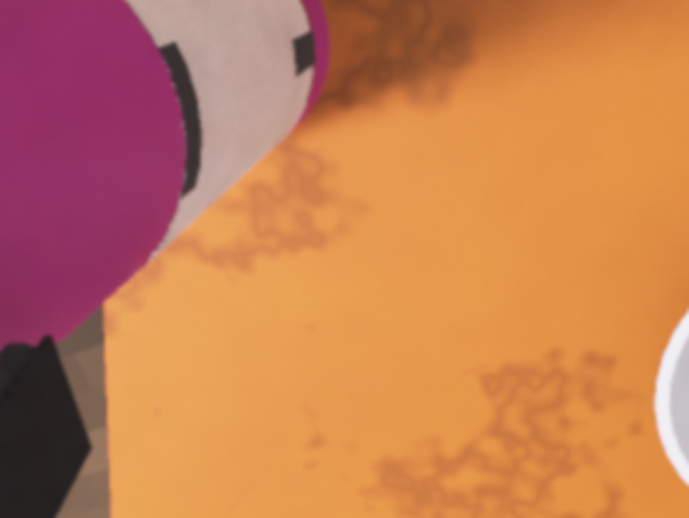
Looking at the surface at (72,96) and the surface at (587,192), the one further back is the surface at (587,192).
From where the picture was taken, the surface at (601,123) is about 0.188 m away.
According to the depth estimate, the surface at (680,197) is 0.191 m from the camera.
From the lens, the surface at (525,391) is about 0.219 m away.
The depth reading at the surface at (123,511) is 0.257 m.
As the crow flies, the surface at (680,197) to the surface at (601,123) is 0.027 m.
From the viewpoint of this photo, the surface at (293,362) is 0.229 m away.
